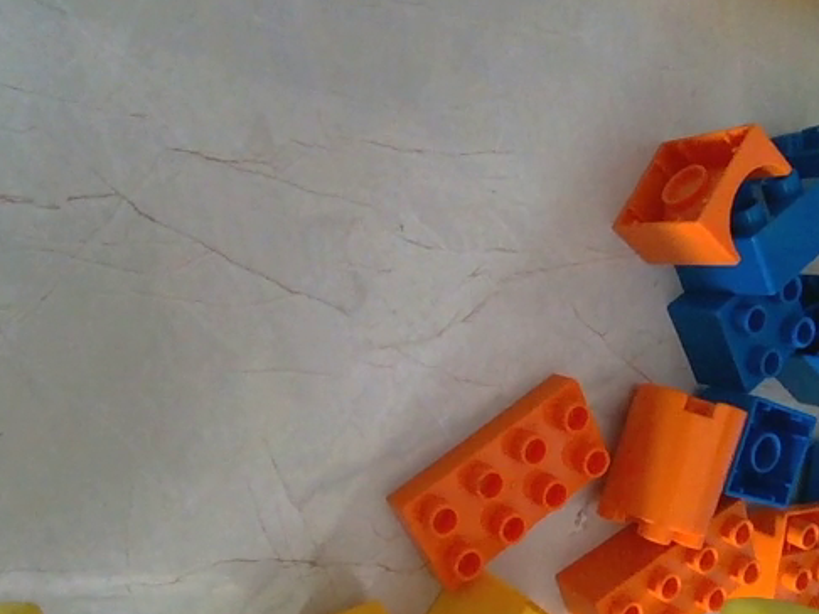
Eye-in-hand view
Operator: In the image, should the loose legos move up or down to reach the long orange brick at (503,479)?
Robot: down
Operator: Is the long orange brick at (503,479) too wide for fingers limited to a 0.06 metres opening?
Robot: no
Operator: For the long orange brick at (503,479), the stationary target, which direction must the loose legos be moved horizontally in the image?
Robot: left
